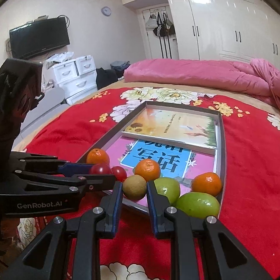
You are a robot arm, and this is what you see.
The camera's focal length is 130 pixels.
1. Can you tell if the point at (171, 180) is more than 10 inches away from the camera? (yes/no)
no
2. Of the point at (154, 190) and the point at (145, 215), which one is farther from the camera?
the point at (145, 215)
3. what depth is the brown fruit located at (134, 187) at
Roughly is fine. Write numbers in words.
four inches
